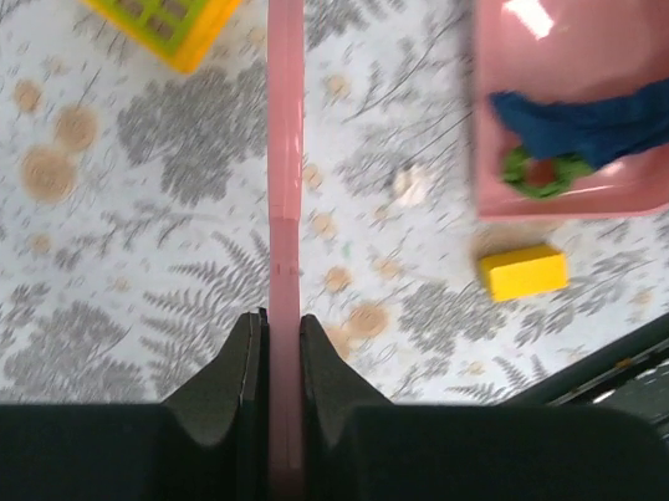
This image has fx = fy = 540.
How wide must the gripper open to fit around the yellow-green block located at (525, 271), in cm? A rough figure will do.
roughly 3 cm

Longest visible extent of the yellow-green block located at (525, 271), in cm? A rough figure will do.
close to 5 cm

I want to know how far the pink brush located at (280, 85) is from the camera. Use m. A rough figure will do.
Close to 0.14 m.

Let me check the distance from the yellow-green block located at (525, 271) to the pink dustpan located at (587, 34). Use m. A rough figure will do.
Looks like 0.16 m.

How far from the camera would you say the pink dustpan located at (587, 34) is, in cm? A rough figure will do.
The camera is 33 cm from the pink dustpan located at (587, 34).

